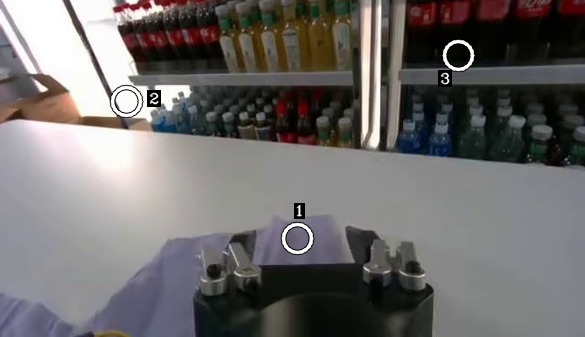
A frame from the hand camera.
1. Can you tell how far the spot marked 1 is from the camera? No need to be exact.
24 centimetres
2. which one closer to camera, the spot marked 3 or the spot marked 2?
The spot marked 3
